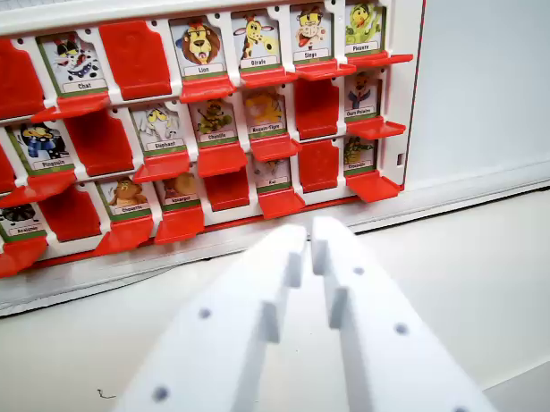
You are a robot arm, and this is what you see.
**Question:** Give the depth of the Pieuvre card at [364, 29] relative to the camera. Answer in inches.
**Answer:** 7.0 inches

**Question:** What distance is there between the Pieuvre card at [364, 29] and the Singe card at [310, 33]? Answer in inches.
**Answer:** 1.3 inches

**Question:** depth from camera for the Singe card at [310, 33]
Answer in inches.
**Answer:** 6.8 inches

**Question:** Determine whether point [547, 323] or point [346, 67] is closer to the camera.
**Answer:** point [346, 67]

**Question:** How far does the camera sit from point [79, 406]? Answer in inches.
**Answer:** 7.6 inches

**Question:** which is deeper point [193, 244] or point [373, 31]
**Answer:** point [193, 244]

**Question:** Can you measure point [317, 121] to point [79, 406]? Answer in inches.
**Answer:** 9.1 inches

**Question:** Need depth of point [317, 121] from the camera. Answer in inches.
**Answer:** 7.6 inches

